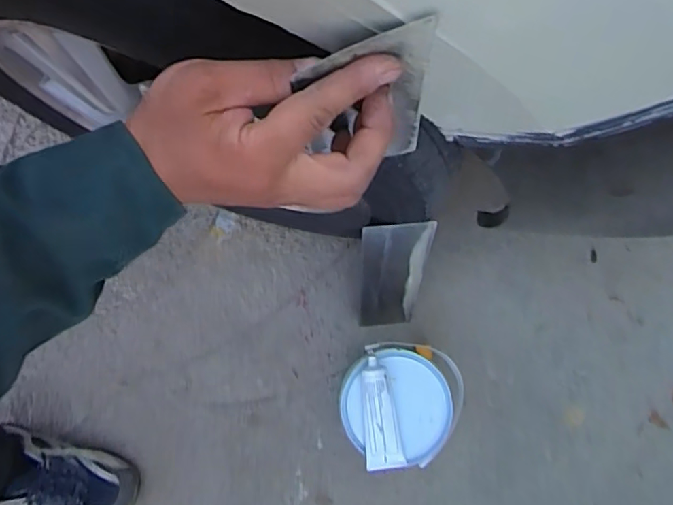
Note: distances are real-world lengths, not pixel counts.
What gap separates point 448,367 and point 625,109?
57.1cm

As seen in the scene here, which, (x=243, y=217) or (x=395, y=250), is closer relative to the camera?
(x=395, y=250)

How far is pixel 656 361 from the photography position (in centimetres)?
91.7

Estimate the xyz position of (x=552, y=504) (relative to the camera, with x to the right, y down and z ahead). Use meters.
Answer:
(0.363, 0.423, 0.894)

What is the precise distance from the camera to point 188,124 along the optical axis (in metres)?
0.27

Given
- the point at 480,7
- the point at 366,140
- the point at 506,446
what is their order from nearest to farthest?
the point at 480,7, the point at 366,140, the point at 506,446

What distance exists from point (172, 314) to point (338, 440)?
13.83 inches

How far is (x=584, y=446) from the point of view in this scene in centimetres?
88.7

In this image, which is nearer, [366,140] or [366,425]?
[366,140]

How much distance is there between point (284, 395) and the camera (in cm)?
89.8

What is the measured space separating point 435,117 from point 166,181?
6.49 inches

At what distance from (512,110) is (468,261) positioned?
2.160 ft

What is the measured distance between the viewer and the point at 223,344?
2.987 ft

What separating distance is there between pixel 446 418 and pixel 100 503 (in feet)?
1.80

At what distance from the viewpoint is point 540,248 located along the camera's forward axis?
3.116ft

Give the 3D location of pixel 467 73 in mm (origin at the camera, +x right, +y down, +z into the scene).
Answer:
(68, -93, 277)

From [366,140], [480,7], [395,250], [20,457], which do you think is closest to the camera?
[480,7]

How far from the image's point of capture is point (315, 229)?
2.765 ft

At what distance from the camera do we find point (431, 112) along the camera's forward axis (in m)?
0.33

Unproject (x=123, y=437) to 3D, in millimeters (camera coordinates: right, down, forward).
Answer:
(-351, 304, 876)

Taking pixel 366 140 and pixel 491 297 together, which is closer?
pixel 366 140

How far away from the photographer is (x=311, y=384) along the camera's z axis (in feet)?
2.95

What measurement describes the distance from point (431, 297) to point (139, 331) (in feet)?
1.66
